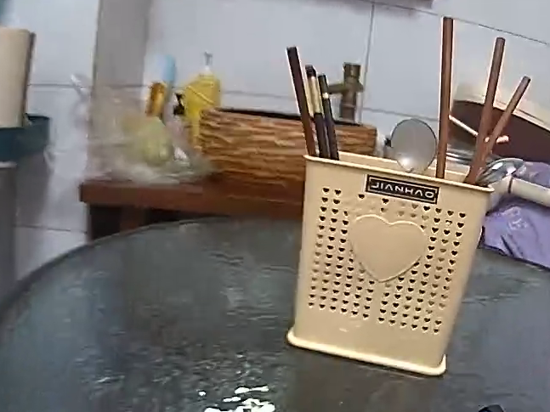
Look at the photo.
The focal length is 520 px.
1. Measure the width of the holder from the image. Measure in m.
0.128
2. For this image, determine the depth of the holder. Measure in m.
0.384
